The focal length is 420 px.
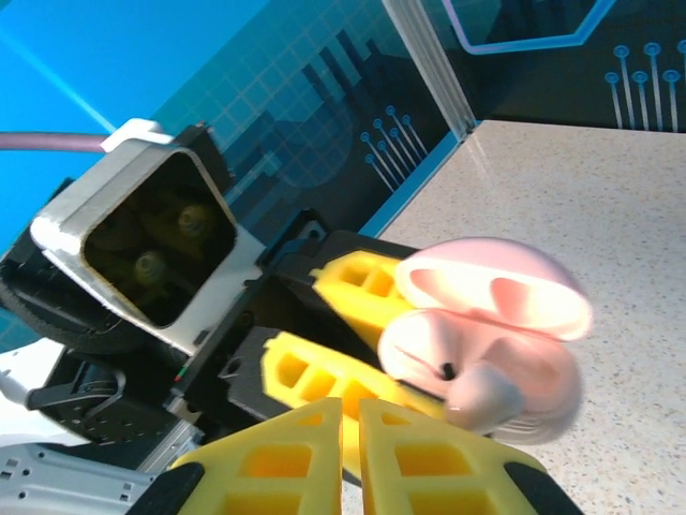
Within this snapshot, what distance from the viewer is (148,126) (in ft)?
0.460

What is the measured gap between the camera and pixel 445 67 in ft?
2.646

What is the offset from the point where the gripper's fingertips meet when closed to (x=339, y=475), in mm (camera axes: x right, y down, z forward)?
(-2, -2, -29)

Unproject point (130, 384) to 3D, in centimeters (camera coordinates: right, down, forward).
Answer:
(-11.8, 6.8, 23.0)

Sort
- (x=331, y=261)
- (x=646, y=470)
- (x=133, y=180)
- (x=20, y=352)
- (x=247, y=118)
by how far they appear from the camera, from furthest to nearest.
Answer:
(x=247, y=118)
(x=646, y=470)
(x=20, y=352)
(x=331, y=261)
(x=133, y=180)

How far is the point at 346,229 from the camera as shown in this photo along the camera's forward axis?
0.854 meters

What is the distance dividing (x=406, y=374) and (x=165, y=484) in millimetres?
63

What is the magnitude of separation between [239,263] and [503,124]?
768 millimetres

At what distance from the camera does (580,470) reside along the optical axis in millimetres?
401

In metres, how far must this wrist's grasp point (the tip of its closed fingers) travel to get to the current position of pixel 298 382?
0.029

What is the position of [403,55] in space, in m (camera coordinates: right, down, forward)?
(0.112, -0.390, 0.789)

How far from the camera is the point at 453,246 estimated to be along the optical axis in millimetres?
105

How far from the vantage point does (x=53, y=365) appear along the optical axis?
255 millimetres

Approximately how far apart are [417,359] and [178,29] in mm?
662

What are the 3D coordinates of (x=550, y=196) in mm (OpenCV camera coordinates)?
(309, -98, 627)

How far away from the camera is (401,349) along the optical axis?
0.107 metres

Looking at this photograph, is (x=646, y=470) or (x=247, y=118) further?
(x=247, y=118)

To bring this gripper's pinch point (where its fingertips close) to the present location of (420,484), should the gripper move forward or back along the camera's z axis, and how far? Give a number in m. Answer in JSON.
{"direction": "back", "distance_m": 0.035}

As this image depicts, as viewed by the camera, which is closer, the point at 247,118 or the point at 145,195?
the point at 145,195

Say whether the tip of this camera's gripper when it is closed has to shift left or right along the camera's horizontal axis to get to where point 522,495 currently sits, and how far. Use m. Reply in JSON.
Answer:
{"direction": "right", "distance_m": 0.022}

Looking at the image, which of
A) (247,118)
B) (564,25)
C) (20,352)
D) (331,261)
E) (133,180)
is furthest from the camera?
(247,118)

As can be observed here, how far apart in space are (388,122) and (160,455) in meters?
0.766

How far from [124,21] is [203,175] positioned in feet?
1.950

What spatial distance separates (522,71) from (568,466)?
1.941 ft

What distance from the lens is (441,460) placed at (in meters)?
0.072

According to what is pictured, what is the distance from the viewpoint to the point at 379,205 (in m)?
0.877

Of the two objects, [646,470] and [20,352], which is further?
[646,470]
